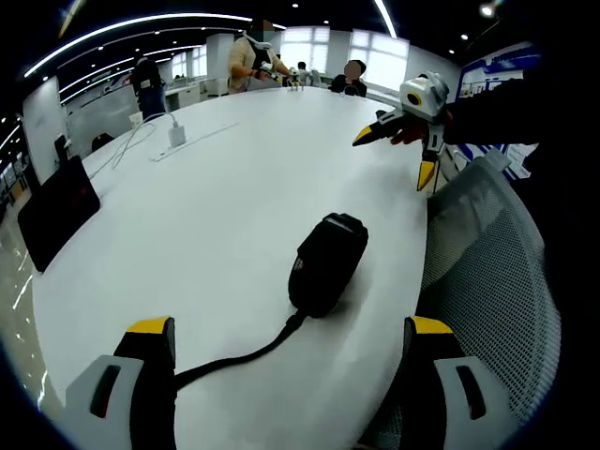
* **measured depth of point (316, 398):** 5.0 in.
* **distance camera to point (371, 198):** 13.1 in.
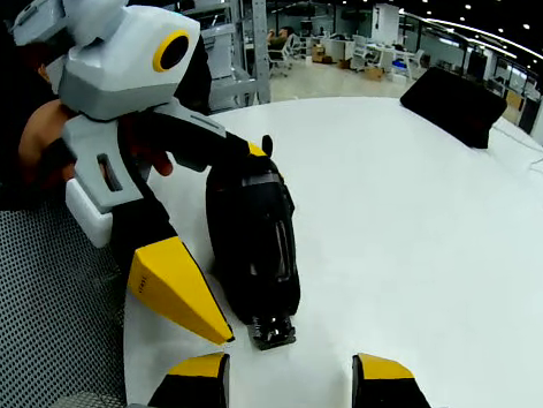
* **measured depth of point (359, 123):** 14.6 in.
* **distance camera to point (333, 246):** 7.6 in.
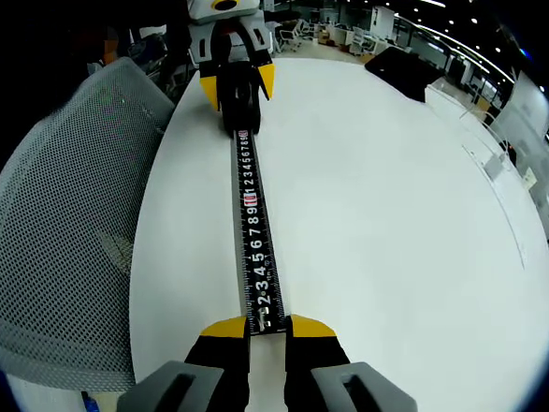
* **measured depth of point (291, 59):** 16.9 in.
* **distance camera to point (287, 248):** 6.0 in.
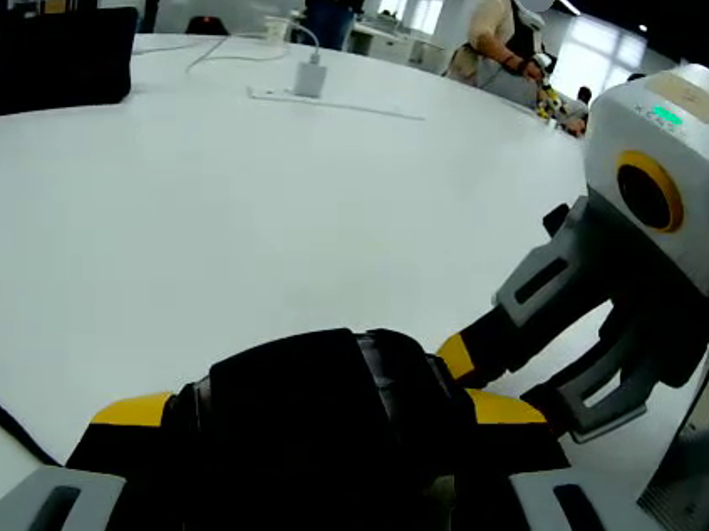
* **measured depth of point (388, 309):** 8.8 in.
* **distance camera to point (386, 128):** 19.4 in.
